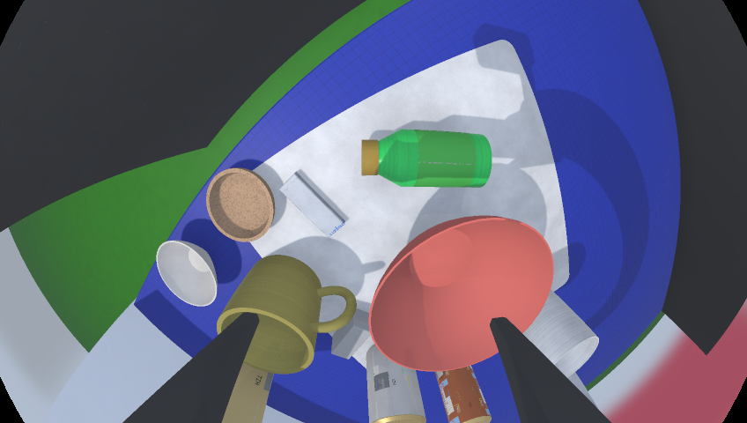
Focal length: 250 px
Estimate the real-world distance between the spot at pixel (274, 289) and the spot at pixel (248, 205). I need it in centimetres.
9.0 cm
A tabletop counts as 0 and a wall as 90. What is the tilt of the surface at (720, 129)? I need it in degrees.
90°
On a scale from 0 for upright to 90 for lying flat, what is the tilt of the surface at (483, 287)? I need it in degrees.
32°
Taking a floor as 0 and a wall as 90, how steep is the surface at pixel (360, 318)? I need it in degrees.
90°
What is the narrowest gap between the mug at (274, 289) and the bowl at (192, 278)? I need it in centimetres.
2.4 cm
